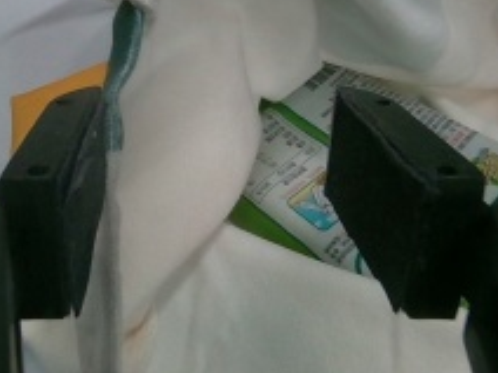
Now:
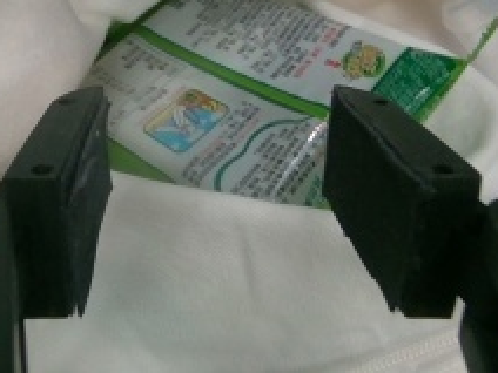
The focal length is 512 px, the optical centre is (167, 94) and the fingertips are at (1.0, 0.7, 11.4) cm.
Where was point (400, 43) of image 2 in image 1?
out of view
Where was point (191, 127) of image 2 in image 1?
[331, 208]
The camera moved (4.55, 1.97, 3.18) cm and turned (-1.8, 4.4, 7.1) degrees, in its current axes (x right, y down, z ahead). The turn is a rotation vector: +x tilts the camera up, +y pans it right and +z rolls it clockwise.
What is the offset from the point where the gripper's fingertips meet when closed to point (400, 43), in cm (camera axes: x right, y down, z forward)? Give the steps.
In image 1: out of view, so can't triangulate
Depth by eye ≈ 18.1 cm
Right of the camera = (x - centre x) · depth / focal length = (400 - 167) · 18.1 / 512 = 8.2 cm
Down from the camera = (y - centre y) · depth / focal length = (43 - 94) · 18.1 / 512 = -1.8 cm
From the fingertips = (right, down, depth) - fingertips = (8.2, -1.8, 18.1) - (1.0, 0.7, 11.4) = (7.2, -2.5, 6.7) cm
Between the fingers? no
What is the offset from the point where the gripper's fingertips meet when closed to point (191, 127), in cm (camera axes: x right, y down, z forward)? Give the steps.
In image 1: (331, 208)
Lens distortion: small
With the camera's turn undone = (331, 208) rotated by (1.8, -4.4, -7.1) degrees = (299, 171)
Disparity in x = 299 - 191 = 108 px
Pixels from centre = 299 - 167 = 132 px
Depth = (focal length · move right - pixels from centre · move ahead) / disparity = (512 · 4.55 - 132 · 3.18) / 108 = (2329.6 - 419.76) / 108 = 1909.84 / 108 = 17.7 cm
Right of the camera = (x - centre x) · depth / focal length = (191 - 167) · 17.7 / 512 = 0.8 cm
Down from the camera = (y - centre y) · depth / focal length = (127 - 94) · 17.7 / 512 = 1.1 cm
From the fingertips = (right, down, depth) - fingertips = (0.8, 1.1, 17.7) - (1.0, 0.7, 11.4) = (-0.2, 0.4, 6.3) cm
Between the fingers? no
